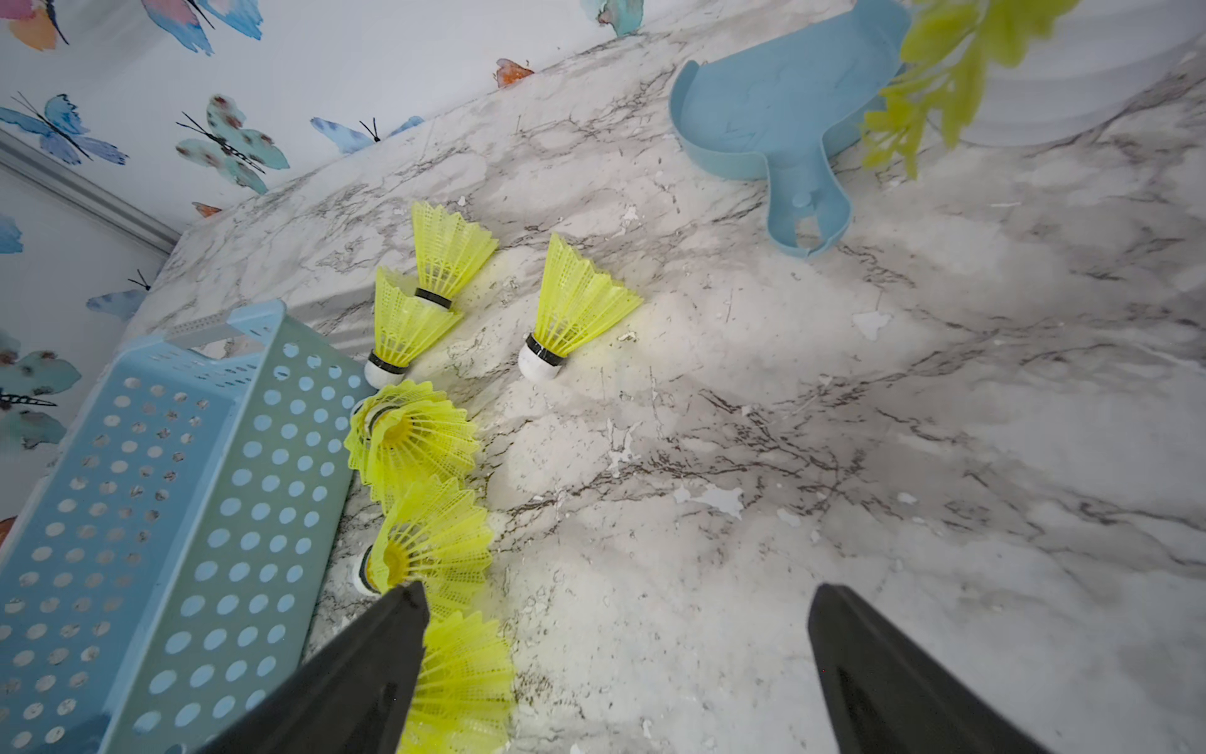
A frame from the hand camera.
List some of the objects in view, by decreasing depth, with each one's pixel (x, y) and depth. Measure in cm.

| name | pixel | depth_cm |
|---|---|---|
| blue plastic basket | [167, 574] | 32.8 |
| yellow shuttlecock | [450, 250] | 30.7 |
| yellow shuttlecock | [406, 325] | 30.0 |
| blue dustpan | [776, 110] | 27.5 |
| yellow shuttlecock | [406, 432] | 24.7 |
| yellow shuttlecock | [578, 302] | 22.8 |
| yellow shuttlecock | [433, 532] | 22.1 |
| yellow shuttlecock | [463, 701] | 19.5 |
| green plant | [948, 47] | 13.2 |

